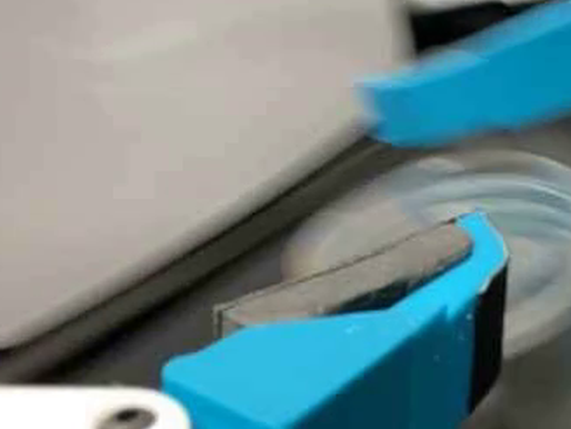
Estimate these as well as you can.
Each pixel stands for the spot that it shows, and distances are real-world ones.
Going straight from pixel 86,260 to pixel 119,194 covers 0.032 m.
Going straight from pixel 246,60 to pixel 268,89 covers 0.021 m.
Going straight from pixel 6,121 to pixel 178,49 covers 0.087 m.
